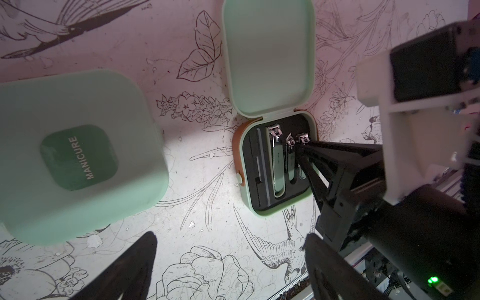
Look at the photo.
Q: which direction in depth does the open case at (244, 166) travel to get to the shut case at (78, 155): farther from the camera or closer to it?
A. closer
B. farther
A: A
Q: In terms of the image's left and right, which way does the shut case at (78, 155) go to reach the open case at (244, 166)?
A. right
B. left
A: A
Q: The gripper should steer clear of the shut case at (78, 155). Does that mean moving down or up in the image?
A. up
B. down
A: B
